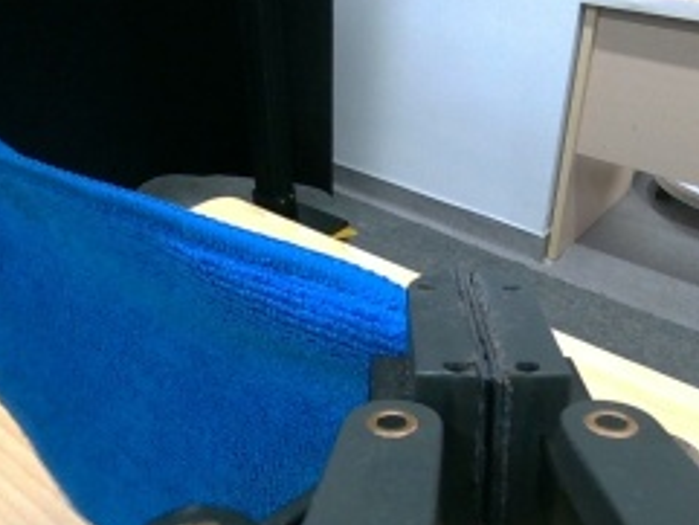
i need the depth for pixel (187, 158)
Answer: 1896 millimetres, roughly.
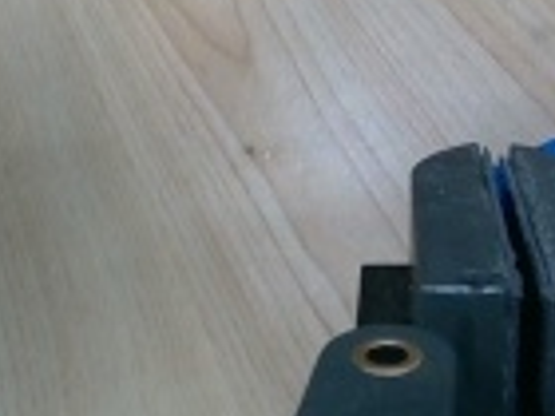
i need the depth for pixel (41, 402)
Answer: 175 millimetres, roughly.
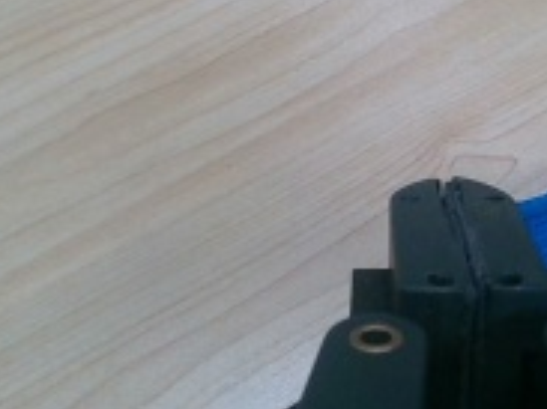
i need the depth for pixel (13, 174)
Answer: 213 millimetres, roughly.
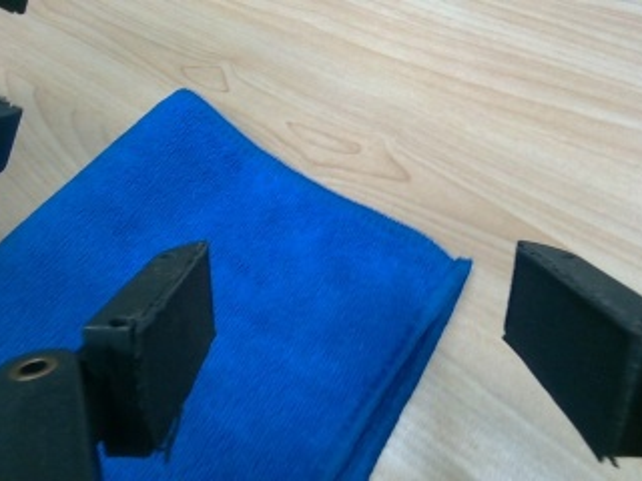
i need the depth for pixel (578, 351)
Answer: 73 millimetres, roughly.
